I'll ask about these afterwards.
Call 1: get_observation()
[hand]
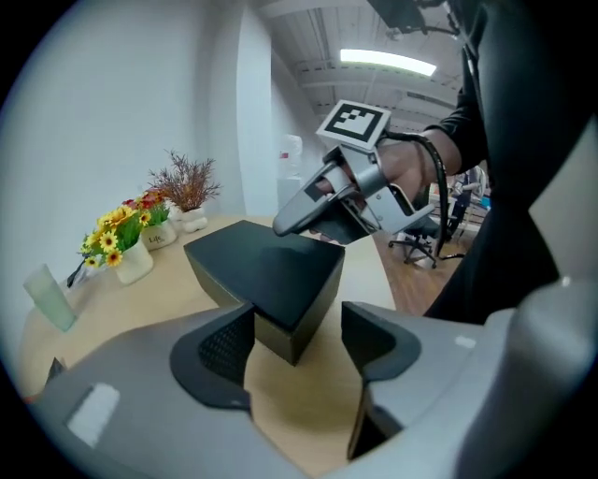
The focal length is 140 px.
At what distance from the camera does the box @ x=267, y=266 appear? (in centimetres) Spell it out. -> thirteen centimetres
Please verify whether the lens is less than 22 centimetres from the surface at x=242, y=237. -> yes
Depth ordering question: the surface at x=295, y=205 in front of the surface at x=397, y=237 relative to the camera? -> yes
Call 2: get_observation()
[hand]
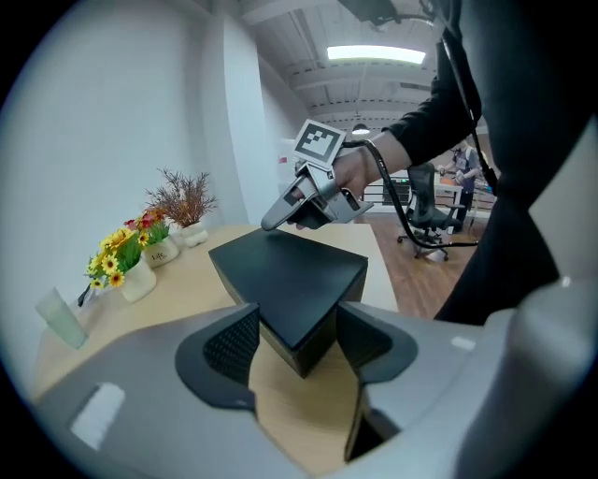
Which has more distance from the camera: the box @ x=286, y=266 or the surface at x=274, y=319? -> the box @ x=286, y=266
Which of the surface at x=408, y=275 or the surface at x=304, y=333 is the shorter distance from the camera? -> the surface at x=304, y=333
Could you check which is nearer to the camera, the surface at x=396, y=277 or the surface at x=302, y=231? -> the surface at x=302, y=231
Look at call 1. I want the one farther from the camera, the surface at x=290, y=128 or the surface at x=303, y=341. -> the surface at x=290, y=128
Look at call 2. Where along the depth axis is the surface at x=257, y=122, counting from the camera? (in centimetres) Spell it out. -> ninety-eight centimetres
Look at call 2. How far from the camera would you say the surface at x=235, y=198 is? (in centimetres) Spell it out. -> ninety-six centimetres
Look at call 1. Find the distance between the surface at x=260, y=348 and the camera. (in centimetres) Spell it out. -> fourteen centimetres
